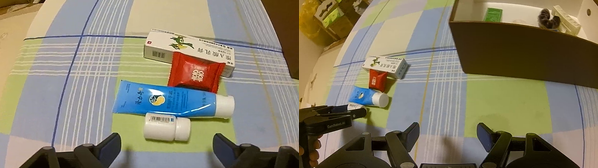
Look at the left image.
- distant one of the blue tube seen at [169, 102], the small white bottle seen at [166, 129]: The blue tube
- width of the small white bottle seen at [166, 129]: 27 millimeters
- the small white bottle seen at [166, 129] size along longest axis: 48 millimeters
